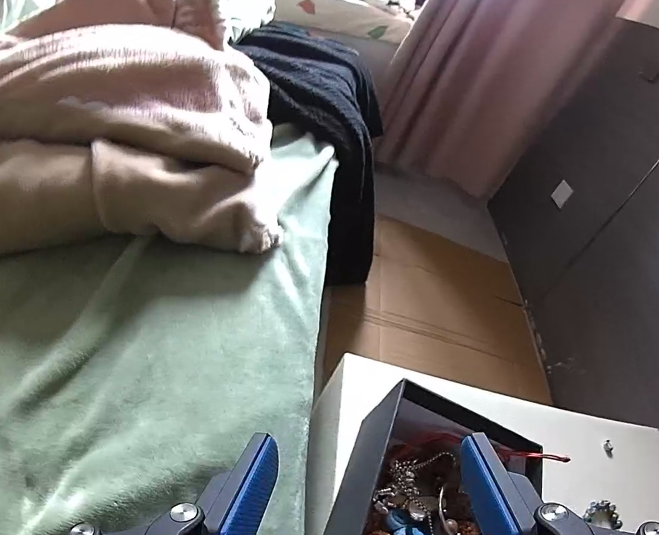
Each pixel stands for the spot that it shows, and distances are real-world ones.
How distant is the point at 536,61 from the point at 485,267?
34.24 inches

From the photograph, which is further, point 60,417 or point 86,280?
point 86,280

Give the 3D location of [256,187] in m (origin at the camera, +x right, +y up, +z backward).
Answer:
(-0.064, 0.071, -0.319)

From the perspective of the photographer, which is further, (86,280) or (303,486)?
(86,280)

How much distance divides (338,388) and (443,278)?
0.961 m

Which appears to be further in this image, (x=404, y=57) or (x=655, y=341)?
(x=404, y=57)

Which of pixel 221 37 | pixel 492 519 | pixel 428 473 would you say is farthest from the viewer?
pixel 221 37

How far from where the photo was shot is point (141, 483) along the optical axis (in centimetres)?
15.0

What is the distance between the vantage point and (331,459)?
203mm

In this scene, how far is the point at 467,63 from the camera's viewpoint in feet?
3.926

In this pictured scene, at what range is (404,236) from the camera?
1.233 meters

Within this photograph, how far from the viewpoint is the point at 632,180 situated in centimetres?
82.3

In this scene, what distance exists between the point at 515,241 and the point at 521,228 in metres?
0.061

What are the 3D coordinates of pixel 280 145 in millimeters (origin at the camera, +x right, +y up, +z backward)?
(-66, 162, -467)

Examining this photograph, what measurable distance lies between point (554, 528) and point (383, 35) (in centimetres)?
157.4

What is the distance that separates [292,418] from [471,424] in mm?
108

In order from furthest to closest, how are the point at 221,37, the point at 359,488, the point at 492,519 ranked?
the point at 221,37 → the point at 359,488 → the point at 492,519

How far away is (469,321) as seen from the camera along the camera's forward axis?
102.8 centimetres

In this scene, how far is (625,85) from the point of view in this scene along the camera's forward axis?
887 mm

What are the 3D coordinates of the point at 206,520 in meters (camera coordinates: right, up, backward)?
(-0.030, -0.055, -0.067)

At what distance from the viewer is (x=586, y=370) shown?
81.4 centimetres

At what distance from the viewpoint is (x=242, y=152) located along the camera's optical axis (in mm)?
298

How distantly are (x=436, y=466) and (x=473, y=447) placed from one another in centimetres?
10.7
